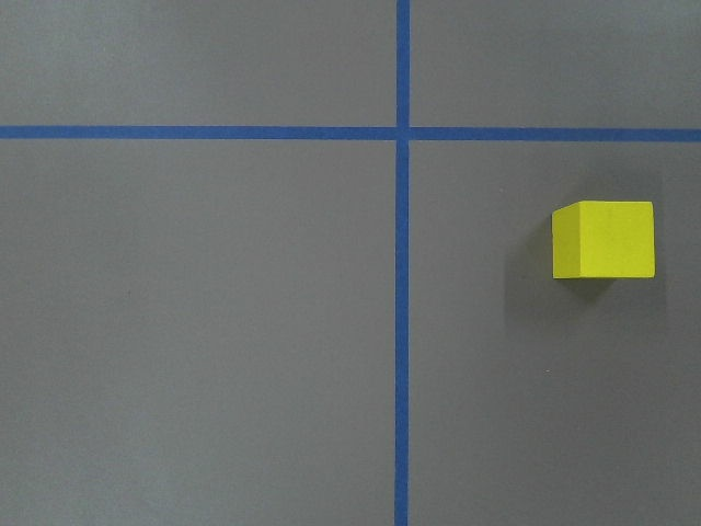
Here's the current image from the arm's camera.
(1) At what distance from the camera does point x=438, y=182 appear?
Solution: It's roughly 0.386 m from the lens.
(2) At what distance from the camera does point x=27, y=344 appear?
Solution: It's roughly 0.380 m from the lens.
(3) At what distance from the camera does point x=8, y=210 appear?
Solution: It's roughly 0.383 m from the lens.
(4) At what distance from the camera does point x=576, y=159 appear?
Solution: It's roughly 0.386 m from the lens.
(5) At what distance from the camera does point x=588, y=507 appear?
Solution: It's roughly 0.378 m from the lens.
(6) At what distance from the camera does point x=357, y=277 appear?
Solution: It's roughly 0.383 m from the lens.
